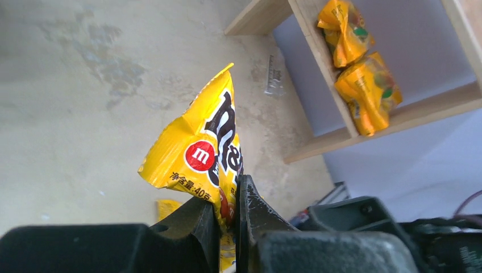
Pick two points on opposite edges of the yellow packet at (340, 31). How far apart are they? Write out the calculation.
Physical span: about 9.8 cm
Edges: (325, 38), (364, 20)
Apparent span = sqrt((364 - 325)^2 + (38 - 20)^2) = 43 px
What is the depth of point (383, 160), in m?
0.706
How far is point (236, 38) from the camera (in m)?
0.687
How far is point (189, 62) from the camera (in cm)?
55.7
